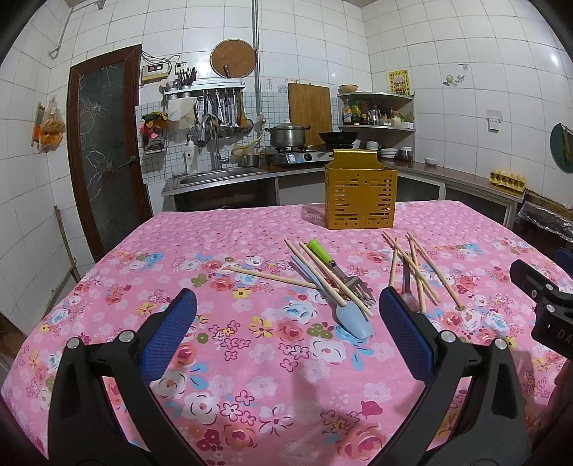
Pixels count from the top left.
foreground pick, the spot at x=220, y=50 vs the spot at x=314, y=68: The spot at x=220, y=50.
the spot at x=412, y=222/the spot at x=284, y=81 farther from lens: The spot at x=284, y=81.
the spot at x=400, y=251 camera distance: 0.3 meters.
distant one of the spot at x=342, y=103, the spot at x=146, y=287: The spot at x=342, y=103.
